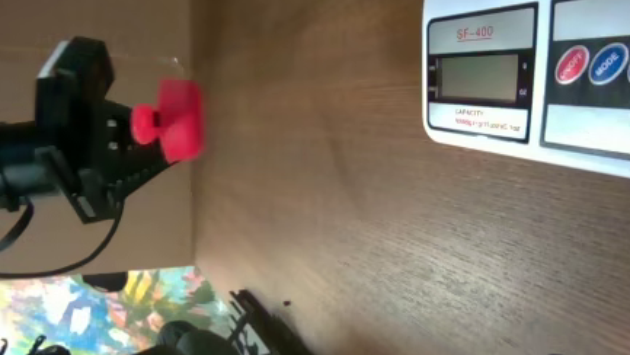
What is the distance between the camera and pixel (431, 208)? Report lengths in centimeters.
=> 28.2
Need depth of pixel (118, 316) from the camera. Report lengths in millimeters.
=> 2409
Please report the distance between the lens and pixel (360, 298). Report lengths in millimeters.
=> 360
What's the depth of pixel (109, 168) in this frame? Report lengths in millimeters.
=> 322
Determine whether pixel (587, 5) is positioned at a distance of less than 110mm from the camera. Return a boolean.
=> False
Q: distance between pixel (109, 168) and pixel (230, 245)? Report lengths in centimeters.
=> 39.4
